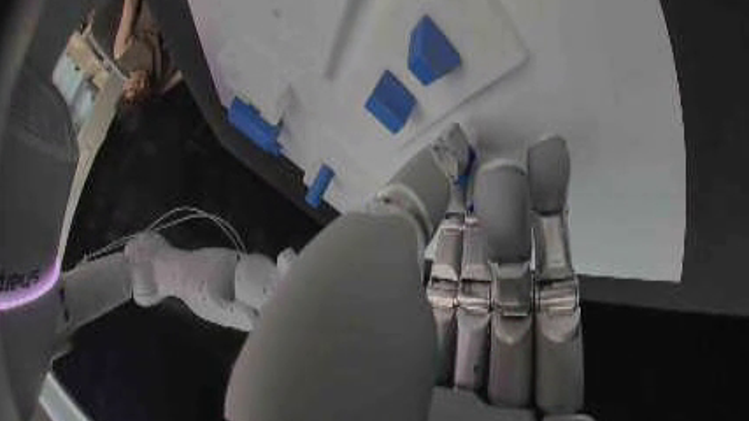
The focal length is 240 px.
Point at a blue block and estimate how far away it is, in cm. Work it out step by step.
Pixel: (434, 57)
Edges: (413, 34), (445, 75)
Size in the image = √((445 - 413)² + (75 - 34)²) = 52 px
Physical size ≈ 1.8 cm
Depth = focal length · physical size / size in the image = 240 · 1.8 / 52 = 8.3 cm
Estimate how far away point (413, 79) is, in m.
0.107
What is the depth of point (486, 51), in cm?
7.8
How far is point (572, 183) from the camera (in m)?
0.111
